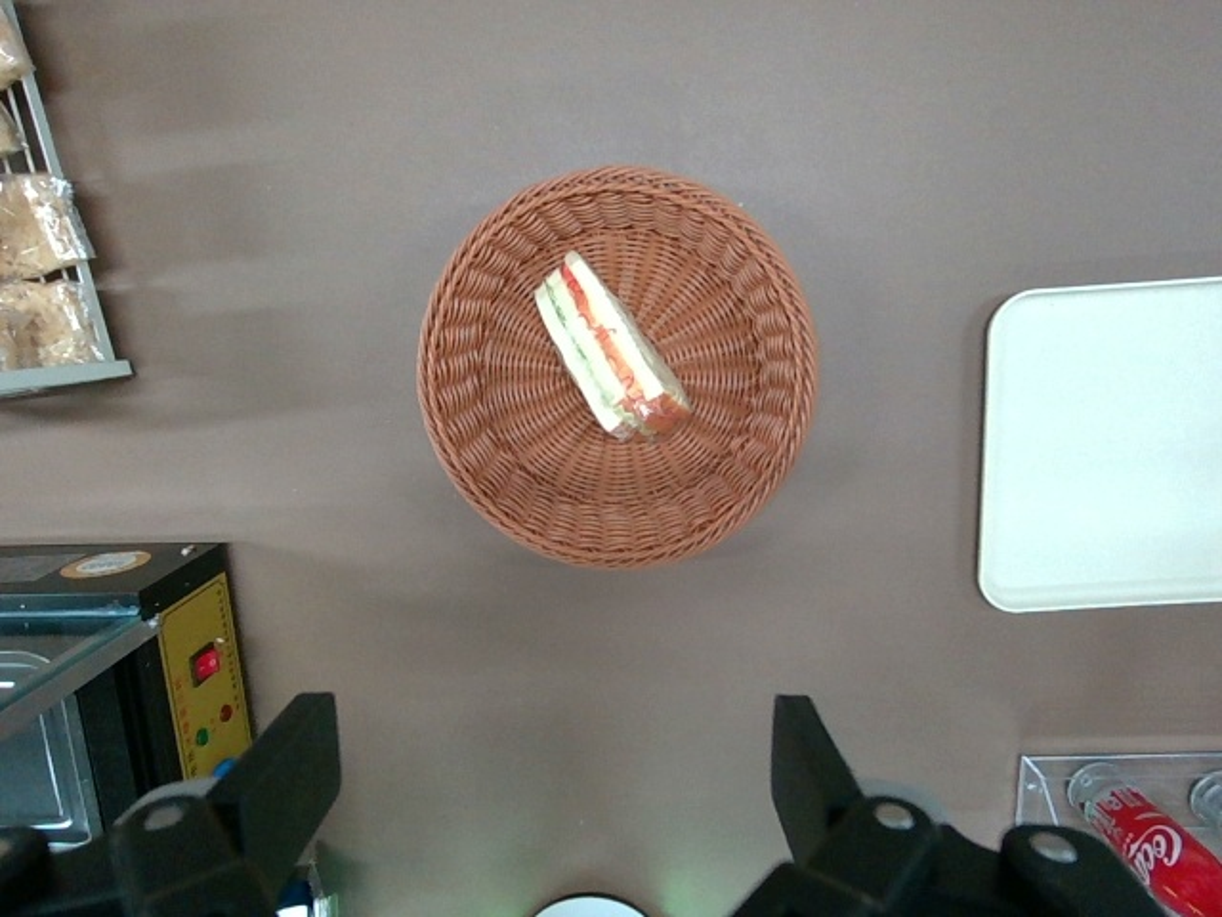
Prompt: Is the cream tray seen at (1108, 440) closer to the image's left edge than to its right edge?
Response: No

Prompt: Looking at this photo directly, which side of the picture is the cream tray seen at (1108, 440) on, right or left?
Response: Right

